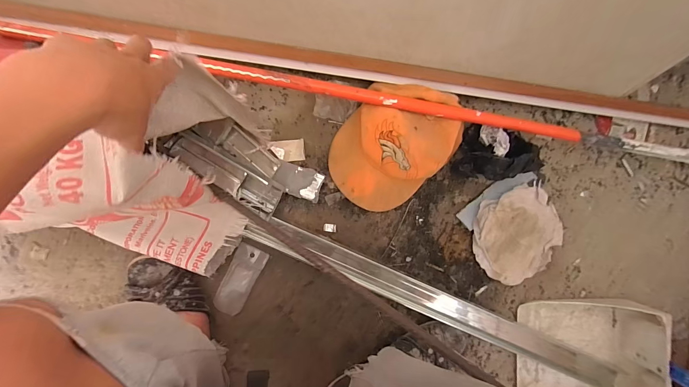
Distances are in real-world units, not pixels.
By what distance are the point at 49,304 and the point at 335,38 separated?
45.0cm

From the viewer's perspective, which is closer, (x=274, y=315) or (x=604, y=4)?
(x=604, y=4)

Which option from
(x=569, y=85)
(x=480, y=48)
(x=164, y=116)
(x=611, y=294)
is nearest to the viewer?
(x=164, y=116)

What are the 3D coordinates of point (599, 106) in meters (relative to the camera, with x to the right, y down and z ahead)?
(0.464, -0.158, 0.569)

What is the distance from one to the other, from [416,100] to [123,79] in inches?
15.79

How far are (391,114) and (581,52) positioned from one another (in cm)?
30.0

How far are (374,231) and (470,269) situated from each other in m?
0.202

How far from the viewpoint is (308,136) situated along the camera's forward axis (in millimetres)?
558

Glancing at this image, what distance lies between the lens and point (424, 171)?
53.3 cm

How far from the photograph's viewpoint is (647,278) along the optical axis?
61.5cm

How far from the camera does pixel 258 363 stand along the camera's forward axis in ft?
1.815

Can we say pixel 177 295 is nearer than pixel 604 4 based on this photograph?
No

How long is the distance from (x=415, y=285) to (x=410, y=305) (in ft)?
0.129

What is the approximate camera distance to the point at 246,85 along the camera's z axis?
53.7 centimetres

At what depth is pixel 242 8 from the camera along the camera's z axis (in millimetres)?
442

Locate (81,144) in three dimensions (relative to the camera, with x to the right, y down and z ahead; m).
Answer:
(-0.255, -0.047, 0.303)

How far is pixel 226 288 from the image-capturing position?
0.540 metres

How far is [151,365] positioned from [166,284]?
0.980ft

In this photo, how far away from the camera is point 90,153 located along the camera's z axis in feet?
0.991

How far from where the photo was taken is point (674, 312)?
0.614 m

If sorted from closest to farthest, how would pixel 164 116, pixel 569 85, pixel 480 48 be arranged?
pixel 164 116 < pixel 480 48 < pixel 569 85

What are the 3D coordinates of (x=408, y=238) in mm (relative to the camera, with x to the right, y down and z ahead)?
(119, 84, 583)

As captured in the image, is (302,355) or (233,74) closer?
(233,74)
